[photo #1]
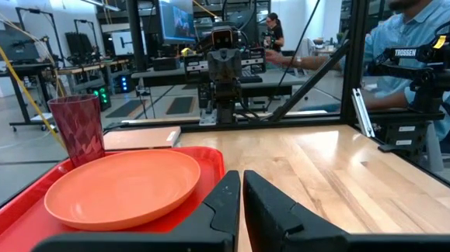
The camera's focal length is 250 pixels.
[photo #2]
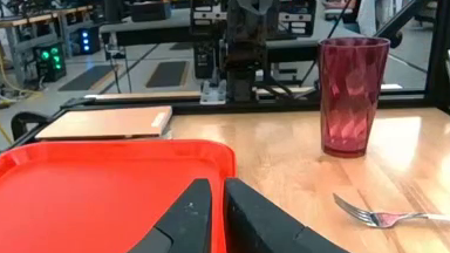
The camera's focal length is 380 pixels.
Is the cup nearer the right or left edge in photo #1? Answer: left
